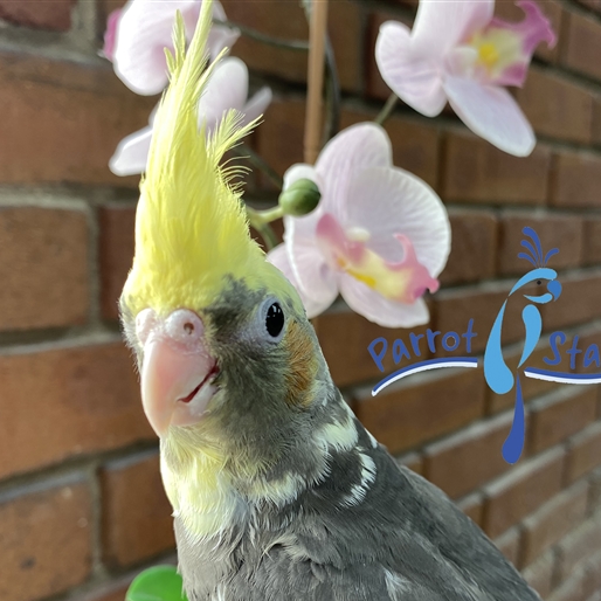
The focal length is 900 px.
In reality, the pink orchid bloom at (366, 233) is 80mm wide.
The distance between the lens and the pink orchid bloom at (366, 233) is 362mm.
